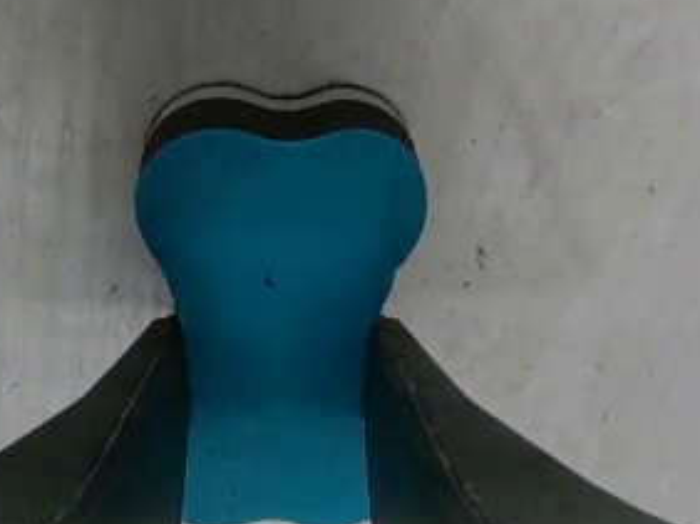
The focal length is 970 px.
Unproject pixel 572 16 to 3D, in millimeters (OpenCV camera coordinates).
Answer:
(32, -36, 141)

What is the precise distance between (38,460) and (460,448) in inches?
1.58

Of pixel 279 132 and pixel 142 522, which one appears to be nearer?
pixel 142 522

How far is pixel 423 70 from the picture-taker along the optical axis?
144 mm

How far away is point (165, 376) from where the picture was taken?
0.119 metres

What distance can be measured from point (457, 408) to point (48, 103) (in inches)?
3.01

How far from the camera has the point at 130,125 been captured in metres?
0.144

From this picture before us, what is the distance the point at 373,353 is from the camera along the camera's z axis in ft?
0.453

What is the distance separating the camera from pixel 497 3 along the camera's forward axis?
139 millimetres

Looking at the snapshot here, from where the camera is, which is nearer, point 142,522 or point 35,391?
point 142,522

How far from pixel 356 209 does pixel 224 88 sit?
2.9 cm

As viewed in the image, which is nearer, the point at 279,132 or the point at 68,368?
the point at 279,132

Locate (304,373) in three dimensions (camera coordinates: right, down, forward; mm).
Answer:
(-7, 16, 144)

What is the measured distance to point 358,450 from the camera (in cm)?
15.4

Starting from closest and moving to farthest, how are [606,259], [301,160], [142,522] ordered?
1. [142,522]
2. [301,160]
3. [606,259]

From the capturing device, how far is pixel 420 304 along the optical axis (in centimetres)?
16.5

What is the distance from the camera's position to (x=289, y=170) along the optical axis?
0.128 metres

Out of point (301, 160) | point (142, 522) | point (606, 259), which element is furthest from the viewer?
point (606, 259)

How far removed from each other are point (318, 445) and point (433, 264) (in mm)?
35

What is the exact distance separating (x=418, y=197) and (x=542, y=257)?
0.037 meters

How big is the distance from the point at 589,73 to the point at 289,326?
2.30 inches

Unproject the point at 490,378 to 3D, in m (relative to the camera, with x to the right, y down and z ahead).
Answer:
(0.025, 0.021, 0.175)

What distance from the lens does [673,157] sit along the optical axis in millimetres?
155
